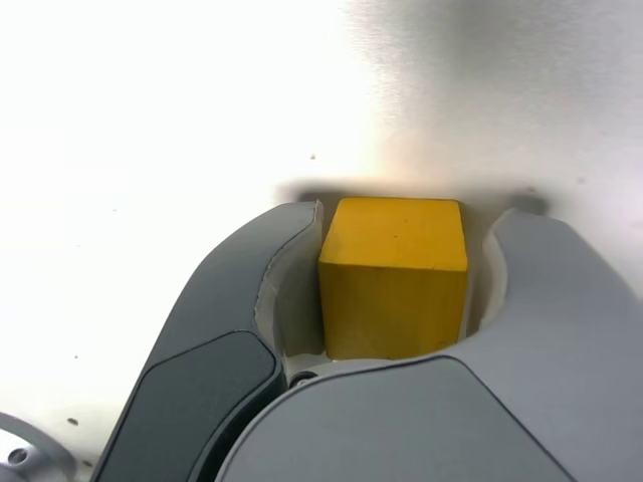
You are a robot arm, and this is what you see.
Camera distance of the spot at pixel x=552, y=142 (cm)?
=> 11.5 centimeters
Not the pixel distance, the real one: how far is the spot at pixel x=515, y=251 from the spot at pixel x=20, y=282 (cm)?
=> 23.9 centimeters
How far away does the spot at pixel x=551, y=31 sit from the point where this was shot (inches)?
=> 4.0 inches
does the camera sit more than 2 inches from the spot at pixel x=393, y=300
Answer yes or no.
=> yes
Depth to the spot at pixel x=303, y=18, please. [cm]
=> 11.1 centimeters
